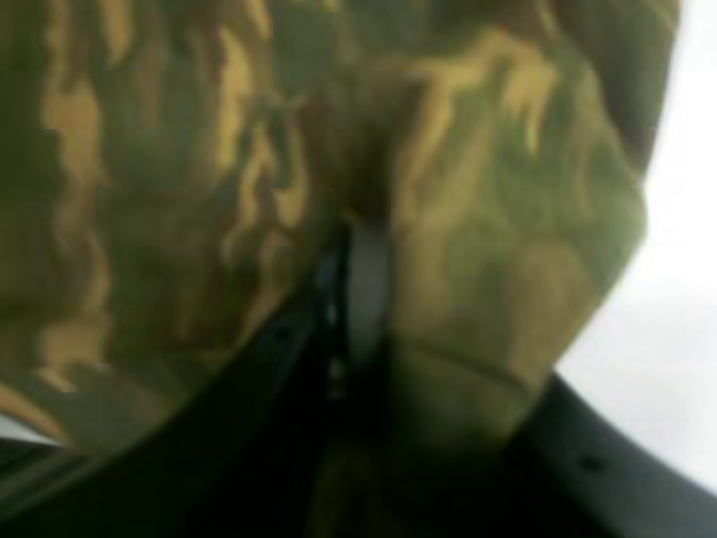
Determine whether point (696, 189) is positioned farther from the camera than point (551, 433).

yes

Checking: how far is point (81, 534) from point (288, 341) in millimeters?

~40 mm

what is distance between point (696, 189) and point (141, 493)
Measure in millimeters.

~167 mm

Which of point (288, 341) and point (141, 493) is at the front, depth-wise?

point (141, 493)

